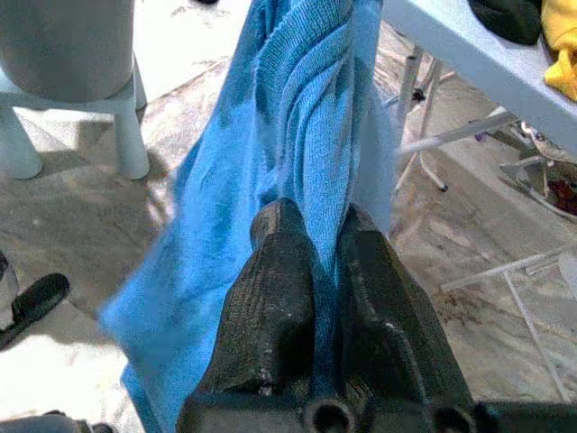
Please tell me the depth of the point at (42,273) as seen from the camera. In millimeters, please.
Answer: Roughly 838 mm.
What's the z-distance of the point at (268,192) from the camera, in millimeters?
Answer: Roughly 105 mm.
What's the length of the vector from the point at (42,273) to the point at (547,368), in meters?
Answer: Roughly 1.500 m.
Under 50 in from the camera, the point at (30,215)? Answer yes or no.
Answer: Yes.
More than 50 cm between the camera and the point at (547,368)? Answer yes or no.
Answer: Yes.
